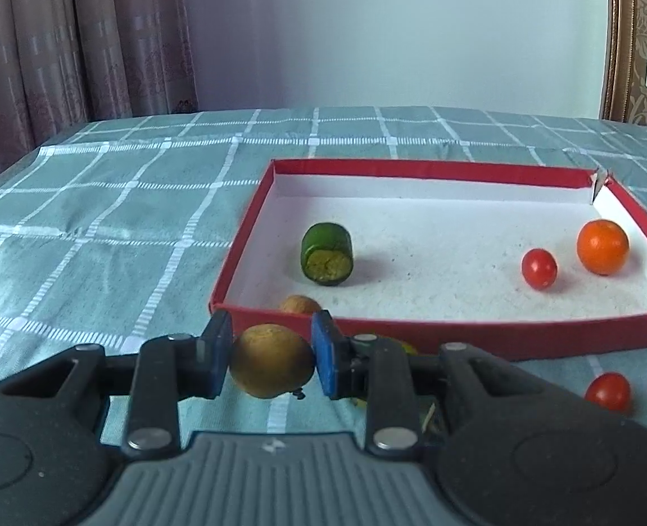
<question>Is point 530,104 more distant from the camera than 70 inches? Yes or no?</question>
<answer>no</answer>
<question>Checking: how far is point 517,263 from my camera right now? Tell me briefly.</question>
<answer>11.1 inches, roughly.</answer>
<question>Of point 1,217 and point 598,127, which sits deeper in the scene? Answer in a sentence.</question>
<answer>That's point 598,127.</answer>
<question>Quick one: depth of point 601,112? Answer in a sentence.</question>
<answer>The camera is 33.3 inches from point 601,112.</answer>
<question>distance from camera to point 469,197? Answer in a sentence.</question>
<answer>It's roughly 13.9 inches from the lens.</answer>
<question>From where this photo was taken, how far away is point 414,373? Answer in a sentence.</question>
<answer>The camera is 3.8 inches from point 414,373.</answer>
<question>how far away is point 530,104 from point 601,112
Tell me briefly.</question>
<answer>approx 8.6 inches</answer>
